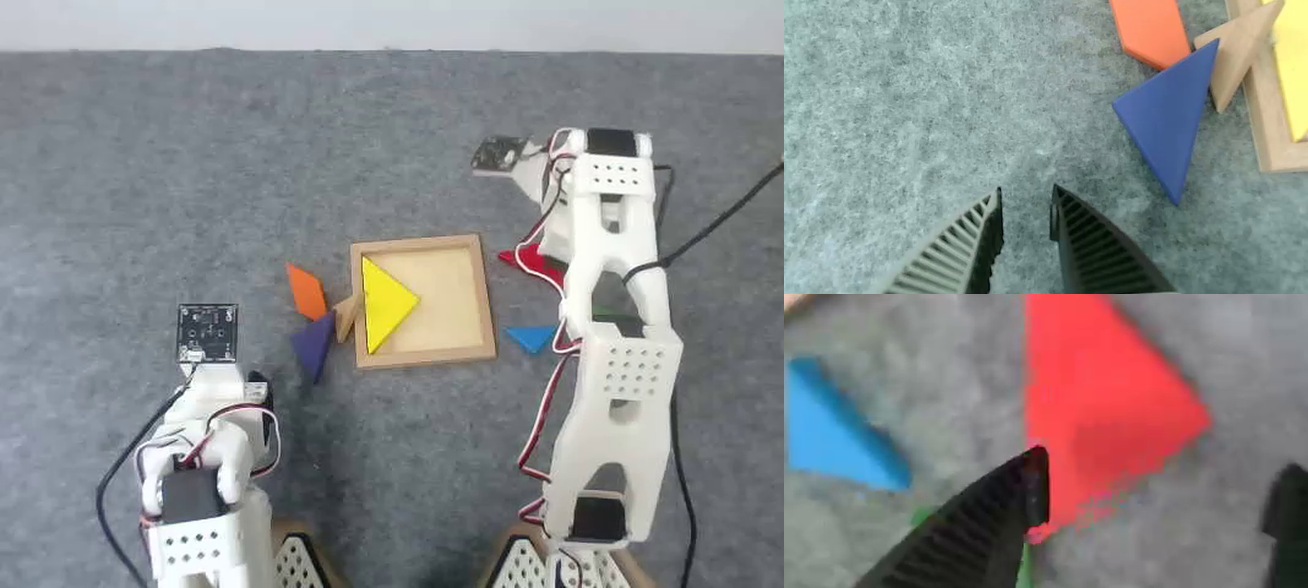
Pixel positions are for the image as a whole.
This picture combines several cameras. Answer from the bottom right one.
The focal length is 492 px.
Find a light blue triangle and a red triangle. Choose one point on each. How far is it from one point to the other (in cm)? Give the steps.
Light blue triangle: at (831, 435), depth ≈ 13.8 cm
Red triangle: at (1098, 398), depth ≈ 13.7 cm
Difference across the image ≈ 7.5 cm
Depth difference = 13.8 − 13.7 = 0.1 cm
Total distance = √(difference across the image² + depth difference²) = √(7.5² + 0.1²) = 7.5 cm
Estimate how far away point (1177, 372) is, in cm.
13.8
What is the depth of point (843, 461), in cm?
14.2
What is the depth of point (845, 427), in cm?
13.8
